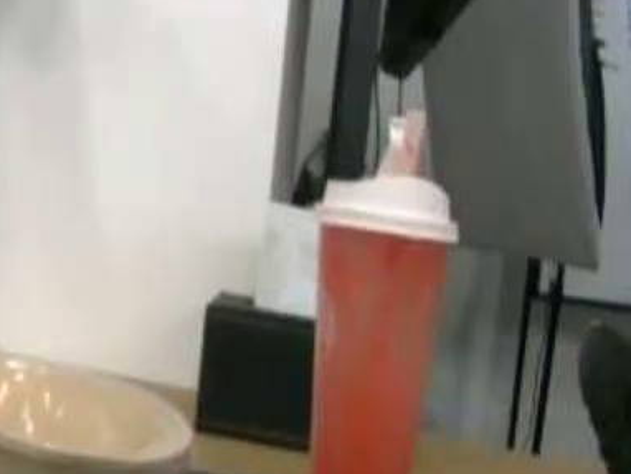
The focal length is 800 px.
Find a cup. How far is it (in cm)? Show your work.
Pixel: (375, 400)
Opposite edges: (314, 353), (430, 357)
Size in pixels = √((430 − 314)² + (357 − 353)²) = 116 px
True size ≈ 6.8 cm
Depth = focal length × true size / size in pixels = 800 × 6.8 / 116 = 46.9 cm
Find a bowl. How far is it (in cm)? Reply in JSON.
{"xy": [52, 455], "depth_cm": 42.4}
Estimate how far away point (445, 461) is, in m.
0.798
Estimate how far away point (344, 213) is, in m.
0.462
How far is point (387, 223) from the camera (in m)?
0.448
